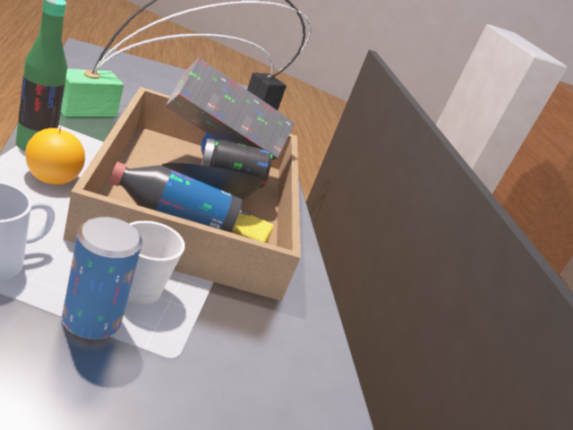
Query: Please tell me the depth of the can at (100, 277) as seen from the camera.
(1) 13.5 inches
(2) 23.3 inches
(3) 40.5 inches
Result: 2
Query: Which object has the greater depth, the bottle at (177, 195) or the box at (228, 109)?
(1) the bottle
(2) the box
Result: 2
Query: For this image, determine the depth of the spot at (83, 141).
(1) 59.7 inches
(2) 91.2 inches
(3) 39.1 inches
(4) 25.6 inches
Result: 3
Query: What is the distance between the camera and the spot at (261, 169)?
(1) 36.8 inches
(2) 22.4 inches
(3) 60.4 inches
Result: 1
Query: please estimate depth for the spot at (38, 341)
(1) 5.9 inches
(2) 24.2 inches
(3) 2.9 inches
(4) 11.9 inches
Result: 2
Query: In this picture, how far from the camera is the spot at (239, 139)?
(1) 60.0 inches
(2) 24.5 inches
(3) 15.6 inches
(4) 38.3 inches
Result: 4
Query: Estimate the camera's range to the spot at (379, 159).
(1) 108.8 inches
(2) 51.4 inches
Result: 2
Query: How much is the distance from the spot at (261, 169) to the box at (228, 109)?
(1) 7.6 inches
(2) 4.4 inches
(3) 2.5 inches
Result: 2
